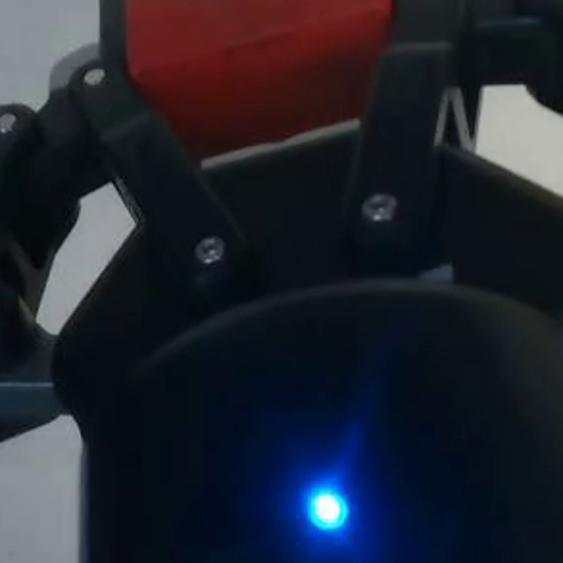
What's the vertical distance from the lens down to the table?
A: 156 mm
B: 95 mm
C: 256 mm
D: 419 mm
D
